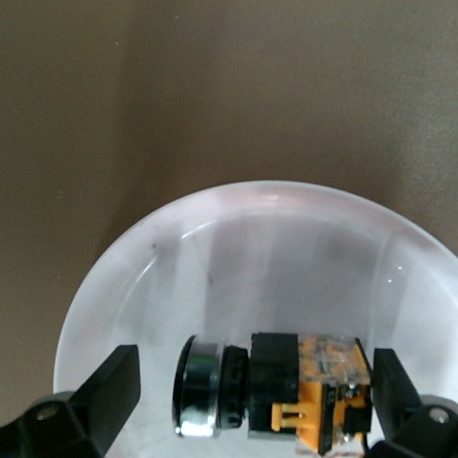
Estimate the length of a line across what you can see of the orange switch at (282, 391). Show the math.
Physical size ≈ 6.7 cm
Edges: (175, 383), (370, 398)
Size in the image = √((370 − 175)² + (398 − 383)²) = 196 px
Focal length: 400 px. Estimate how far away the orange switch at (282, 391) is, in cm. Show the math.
Distance from the camera = focal length × physical size ÷ size in the image = 400 × 6.7 ÷ 196 = 13.7 cm
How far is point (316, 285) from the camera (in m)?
0.161
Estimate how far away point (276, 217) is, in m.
0.160
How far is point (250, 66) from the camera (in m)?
0.159
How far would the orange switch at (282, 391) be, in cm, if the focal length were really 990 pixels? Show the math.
Distance from the camera = focal length × physical size ÷ size in the image = 990 × 6.7 ÷ 196 = 33.8 cm
